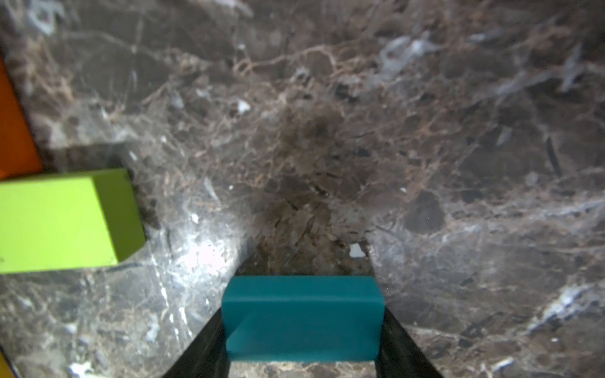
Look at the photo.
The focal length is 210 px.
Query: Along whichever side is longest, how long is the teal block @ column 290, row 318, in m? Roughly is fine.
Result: I'd guess 0.06 m.
